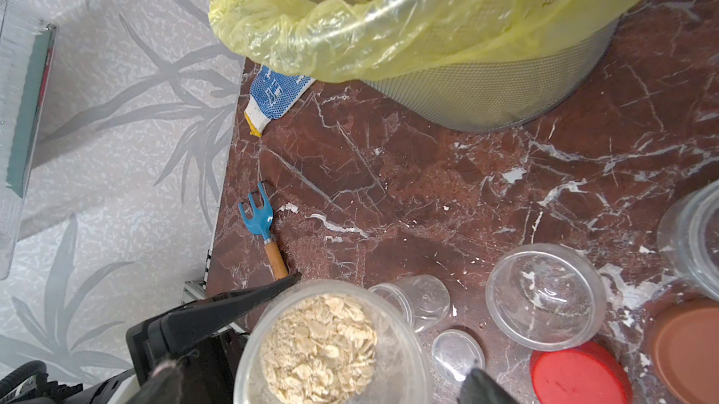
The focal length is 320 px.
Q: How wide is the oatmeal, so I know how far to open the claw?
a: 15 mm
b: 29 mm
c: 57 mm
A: c: 57 mm
